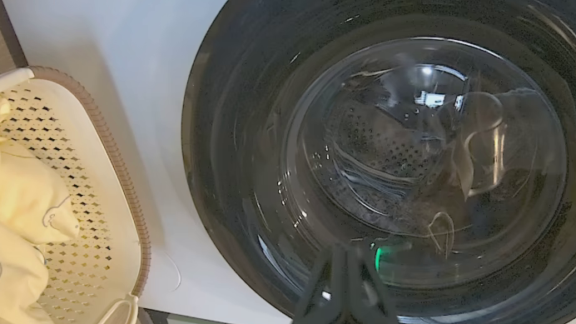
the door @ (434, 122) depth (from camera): 424 millimetres.
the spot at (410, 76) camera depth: 403 millimetres.
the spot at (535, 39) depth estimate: 327 millimetres.
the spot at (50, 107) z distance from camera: 458 millimetres.
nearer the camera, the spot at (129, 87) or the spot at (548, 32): The spot at (548, 32).
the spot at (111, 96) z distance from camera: 505 millimetres.
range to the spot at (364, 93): 428 millimetres.
